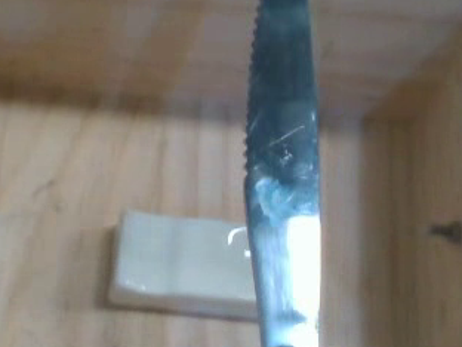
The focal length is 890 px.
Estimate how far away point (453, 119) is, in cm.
31.8
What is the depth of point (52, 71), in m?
0.35
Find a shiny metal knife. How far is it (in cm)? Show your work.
Position in the image: (283, 214)
Opposite edges: (244, 194), (318, 192)
Span in pixels = √((318 - 244)² + (194 - 192)²) = 74 px
True span ≈ 1.5 cm
Distance from the camera = focal length × true span / span in pixels = 890 × 1.5 / 74 = 18.0 cm
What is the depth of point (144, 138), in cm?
35.6
